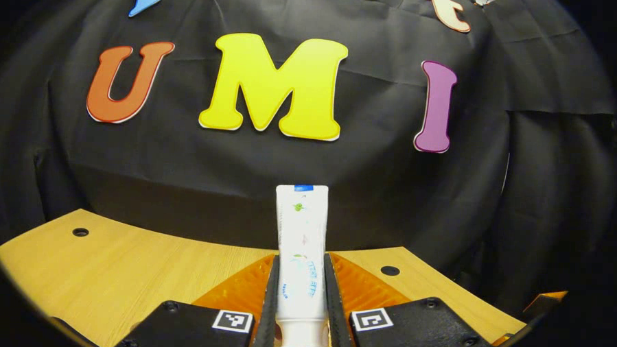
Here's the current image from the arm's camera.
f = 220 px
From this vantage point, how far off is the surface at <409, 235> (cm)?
57.5cm
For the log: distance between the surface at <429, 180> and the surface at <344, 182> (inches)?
10.2in
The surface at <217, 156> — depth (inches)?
18.8in
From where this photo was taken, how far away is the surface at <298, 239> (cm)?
12.6cm
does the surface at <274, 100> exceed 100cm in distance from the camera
no
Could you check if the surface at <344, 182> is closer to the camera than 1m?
yes
